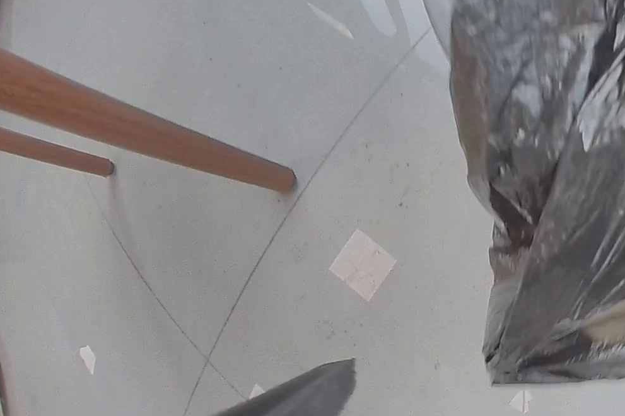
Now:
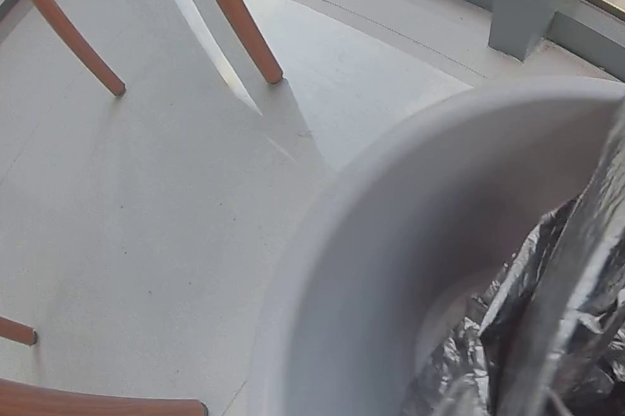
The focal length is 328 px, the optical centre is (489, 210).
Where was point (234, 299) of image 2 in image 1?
[323, 73]
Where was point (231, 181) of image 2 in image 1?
out of view
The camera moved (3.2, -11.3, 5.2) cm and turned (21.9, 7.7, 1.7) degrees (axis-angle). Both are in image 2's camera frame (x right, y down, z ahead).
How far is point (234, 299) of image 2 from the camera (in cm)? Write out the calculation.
Match in image 1: (323, 73)
Lens distortion: too large to triangulate
Estimated depth: about 28.2 cm
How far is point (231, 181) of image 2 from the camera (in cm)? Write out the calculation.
Match in image 1: out of view, so can't triangulate
Estimated depth: about 32.9 cm
